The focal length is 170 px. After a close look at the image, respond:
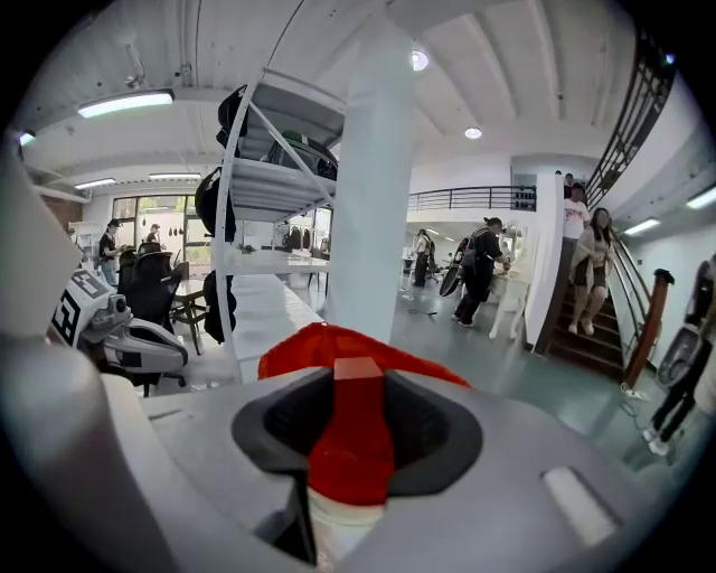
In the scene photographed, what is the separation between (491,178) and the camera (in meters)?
3.93

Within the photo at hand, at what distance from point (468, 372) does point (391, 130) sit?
1.73 meters

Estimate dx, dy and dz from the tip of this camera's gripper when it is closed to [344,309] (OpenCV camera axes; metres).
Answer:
(-0.063, 0.045, 0.598)

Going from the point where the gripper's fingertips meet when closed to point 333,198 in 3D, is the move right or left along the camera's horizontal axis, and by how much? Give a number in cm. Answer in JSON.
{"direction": "left", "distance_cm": 11.6}

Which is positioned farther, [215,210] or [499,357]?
[499,357]

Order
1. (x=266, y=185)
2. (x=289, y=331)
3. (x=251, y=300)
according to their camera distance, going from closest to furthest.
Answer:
(x=266, y=185)
(x=289, y=331)
(x=251, y=300)

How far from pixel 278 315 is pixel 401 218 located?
1031mm

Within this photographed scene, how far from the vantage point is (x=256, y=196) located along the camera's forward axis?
951 mm

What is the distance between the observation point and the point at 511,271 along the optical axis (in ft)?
5.92

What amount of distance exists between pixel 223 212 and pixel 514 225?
313.0 centimetres

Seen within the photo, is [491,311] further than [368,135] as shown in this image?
Yes

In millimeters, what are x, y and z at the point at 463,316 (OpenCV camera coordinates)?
(1454, 423, 2163)

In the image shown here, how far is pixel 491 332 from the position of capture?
1.77m

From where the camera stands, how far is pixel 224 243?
495 mm

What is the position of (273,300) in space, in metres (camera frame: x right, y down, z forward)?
(-0.770, 0.126, 1.397)

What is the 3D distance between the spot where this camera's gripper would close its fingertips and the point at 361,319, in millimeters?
584

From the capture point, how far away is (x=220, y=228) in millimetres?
475

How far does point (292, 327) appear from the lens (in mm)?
1016

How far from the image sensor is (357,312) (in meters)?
0.66

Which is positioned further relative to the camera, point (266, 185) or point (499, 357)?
point (499, 357)

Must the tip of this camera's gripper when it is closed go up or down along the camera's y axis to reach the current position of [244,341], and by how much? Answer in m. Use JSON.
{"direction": "down", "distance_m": 0.244}

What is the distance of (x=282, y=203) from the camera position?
1151 millimetres

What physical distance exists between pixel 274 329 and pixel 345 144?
104.6cm

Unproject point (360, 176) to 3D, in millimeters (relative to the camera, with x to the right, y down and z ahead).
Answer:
(0, -403, 557)

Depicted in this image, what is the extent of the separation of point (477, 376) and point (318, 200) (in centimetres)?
186.1

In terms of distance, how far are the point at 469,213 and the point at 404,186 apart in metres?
5.46

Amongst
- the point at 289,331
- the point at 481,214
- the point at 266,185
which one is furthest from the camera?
the point at 481,214
